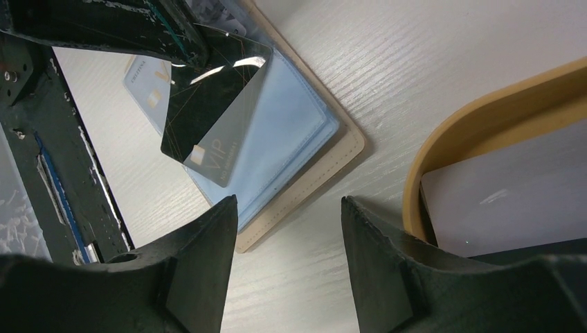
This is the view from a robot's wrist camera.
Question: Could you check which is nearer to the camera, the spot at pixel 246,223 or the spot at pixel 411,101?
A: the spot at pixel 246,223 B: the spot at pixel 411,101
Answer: B

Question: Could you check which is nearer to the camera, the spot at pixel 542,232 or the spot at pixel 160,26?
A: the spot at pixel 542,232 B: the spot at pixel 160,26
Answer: A

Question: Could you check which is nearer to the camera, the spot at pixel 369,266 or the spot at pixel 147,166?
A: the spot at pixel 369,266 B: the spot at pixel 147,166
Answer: A

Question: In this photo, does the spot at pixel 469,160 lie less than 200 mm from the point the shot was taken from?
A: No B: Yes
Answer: B

